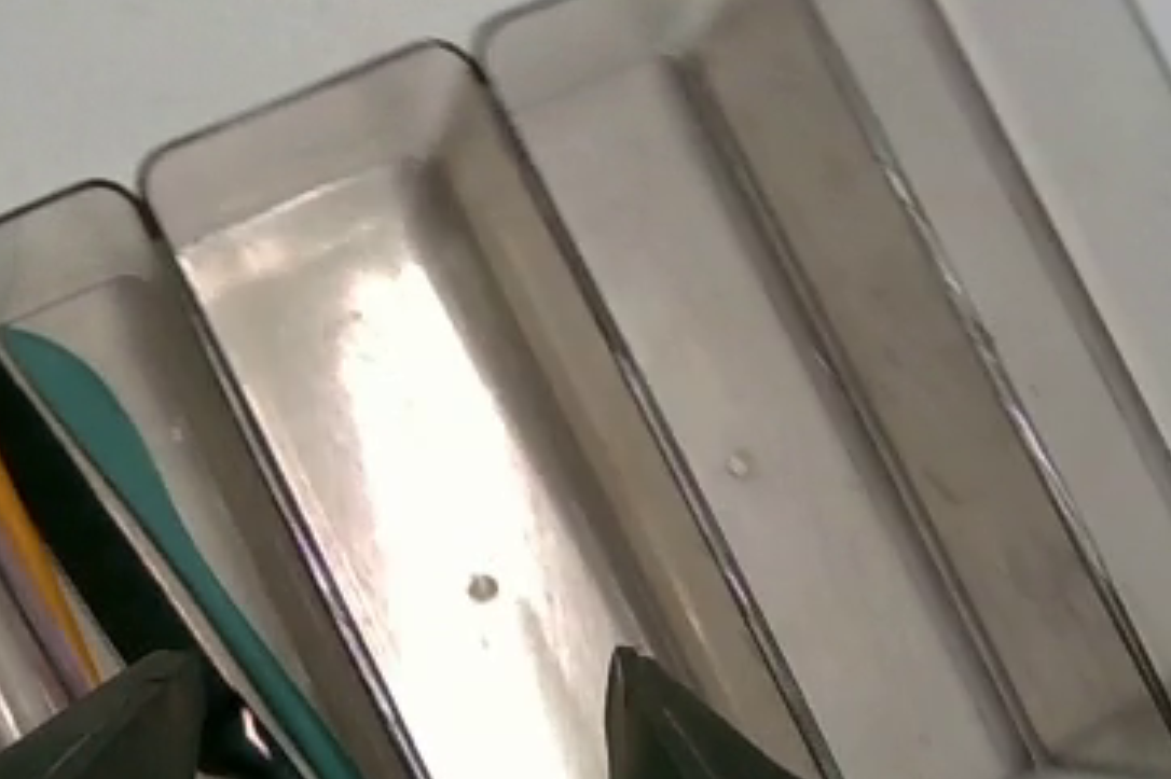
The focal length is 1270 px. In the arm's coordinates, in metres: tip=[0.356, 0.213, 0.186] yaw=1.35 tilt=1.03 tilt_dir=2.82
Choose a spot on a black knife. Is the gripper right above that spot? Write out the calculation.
Black knife: at (88, 544)
Where the gripper would land: (315, 702)
Error right in the picture ≈ -0.054 m
Error up in the picture ≈ 0.037 m
Picture right, in the arm's axes = (cos(yaw), sin(yaw)) = (cos(1.35), sin(1.35)) = (0.219, 0.976)
Picture up, in the arm's axes = (-sin(yaw), cos(yaw)) = (-0.976, 0.219)
Move = error right × picture right + error up × picture up = -0.054 × (0.219, 0.976) + 0.037 × (-0.976, 0.219) = (-0.048, -0.045) m
New position = tip + move = (0.356, 0.213) + (-0.048, -0.045) = (0.308, 0.168) m
Length of the move = √((-0.048)² + (-0.045)²) = 0.066 m
Lined up (within 0.02 m)? 0.066 ≥ 0.02, so no
